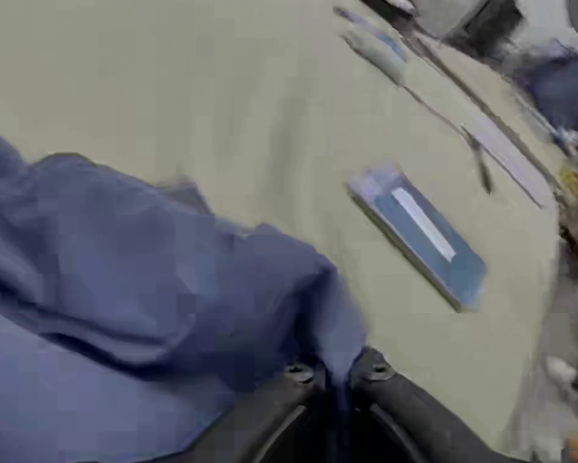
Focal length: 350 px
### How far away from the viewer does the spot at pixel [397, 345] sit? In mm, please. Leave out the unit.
205

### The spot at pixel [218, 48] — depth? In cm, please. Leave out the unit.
28.7

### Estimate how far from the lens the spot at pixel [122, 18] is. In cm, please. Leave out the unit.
24.5

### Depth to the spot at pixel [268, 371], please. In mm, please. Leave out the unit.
132

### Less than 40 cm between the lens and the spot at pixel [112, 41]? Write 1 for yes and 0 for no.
1

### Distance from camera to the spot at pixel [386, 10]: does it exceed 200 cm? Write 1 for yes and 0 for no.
1

